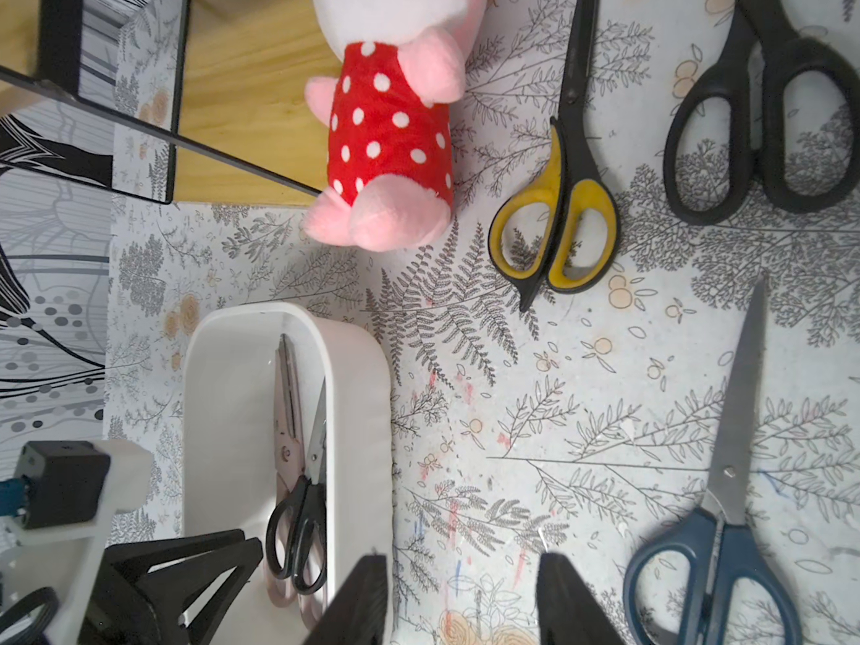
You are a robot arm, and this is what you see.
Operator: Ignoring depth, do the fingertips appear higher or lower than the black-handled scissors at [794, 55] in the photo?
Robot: lower
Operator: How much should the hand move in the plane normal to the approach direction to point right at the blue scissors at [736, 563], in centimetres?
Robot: right by 11.7, then down by 7.1
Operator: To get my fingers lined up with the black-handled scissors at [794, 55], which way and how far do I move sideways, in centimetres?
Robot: right by 13.4
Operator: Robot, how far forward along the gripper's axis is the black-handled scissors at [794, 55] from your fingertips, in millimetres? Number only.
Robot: 138
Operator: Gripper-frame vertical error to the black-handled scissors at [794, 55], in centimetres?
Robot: up by 10.9
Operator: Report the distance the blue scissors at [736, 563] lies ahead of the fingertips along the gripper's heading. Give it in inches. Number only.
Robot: 2.3
